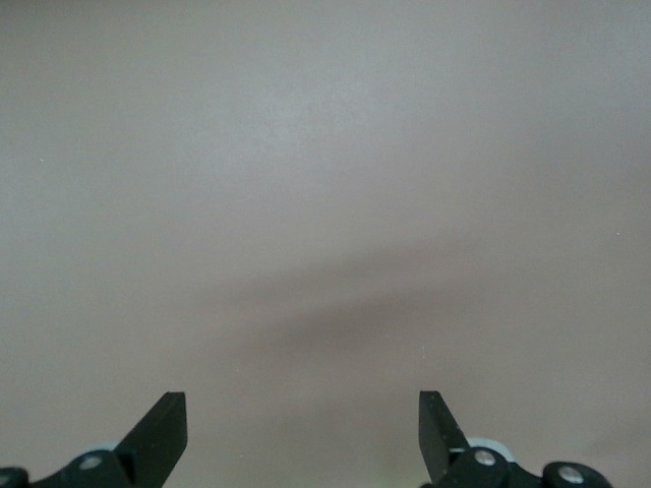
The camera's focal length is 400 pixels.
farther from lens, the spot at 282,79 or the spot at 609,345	The spot at 609,345.
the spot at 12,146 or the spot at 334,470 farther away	The spot at 334,470.
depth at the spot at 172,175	0.549 meters.
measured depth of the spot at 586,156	0.564 meters.
